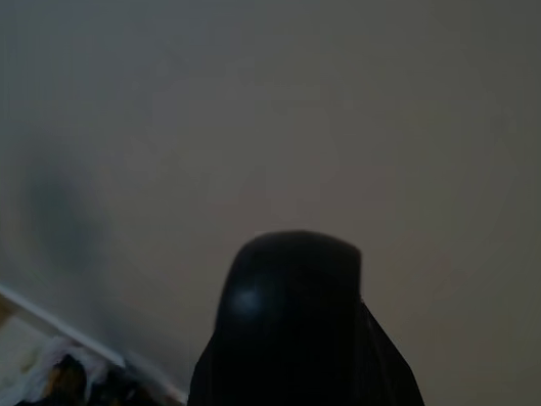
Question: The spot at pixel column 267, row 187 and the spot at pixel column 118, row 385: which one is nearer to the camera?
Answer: spot at pixel column 267, row 187

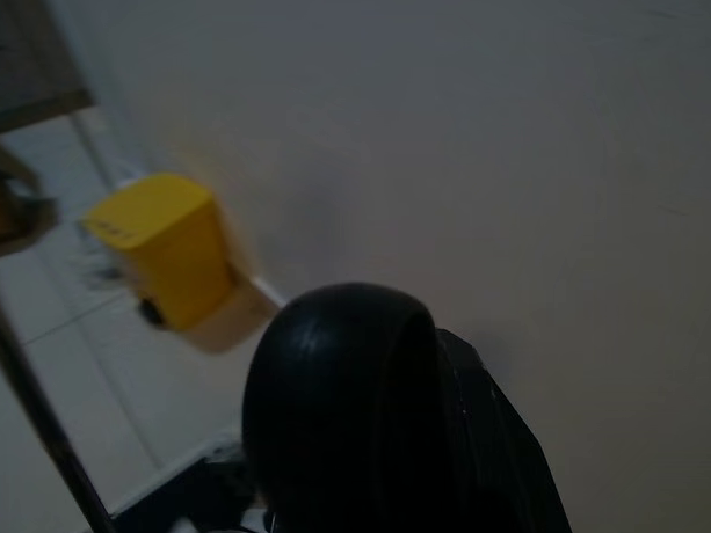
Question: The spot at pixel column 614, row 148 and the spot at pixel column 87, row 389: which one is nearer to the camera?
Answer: spot at pixel column 614, row 148

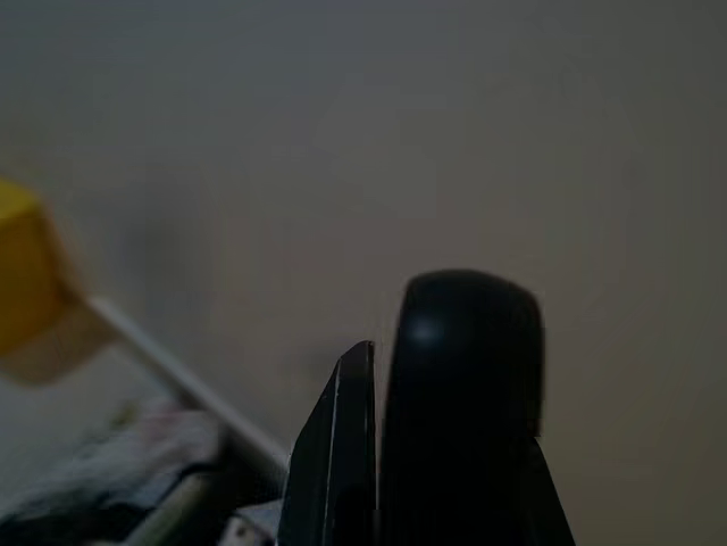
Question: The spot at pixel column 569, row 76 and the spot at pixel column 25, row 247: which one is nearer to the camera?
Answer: spot at pixel column 569, row 76

